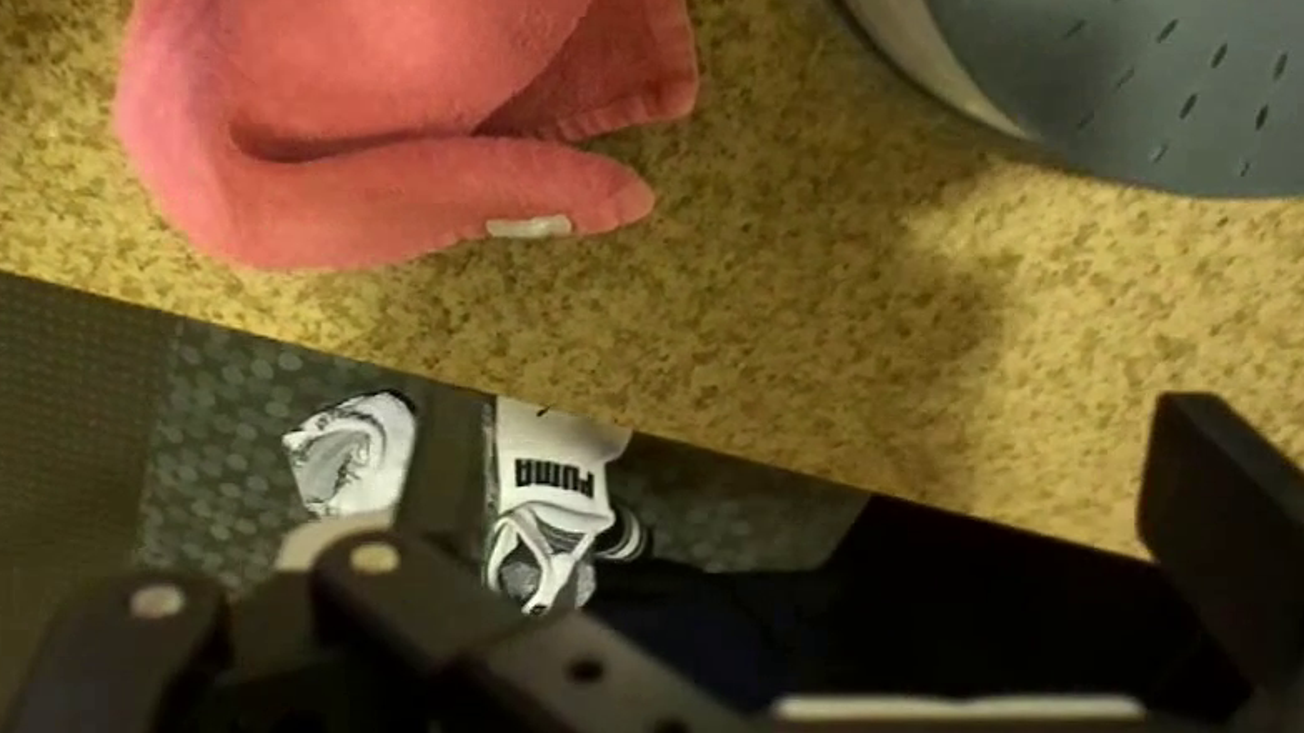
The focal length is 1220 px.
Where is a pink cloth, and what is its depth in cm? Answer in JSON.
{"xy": [428, 29], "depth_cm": 36.4}
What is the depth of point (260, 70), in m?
0.342
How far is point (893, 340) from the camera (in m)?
0.475
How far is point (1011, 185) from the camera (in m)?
0.435
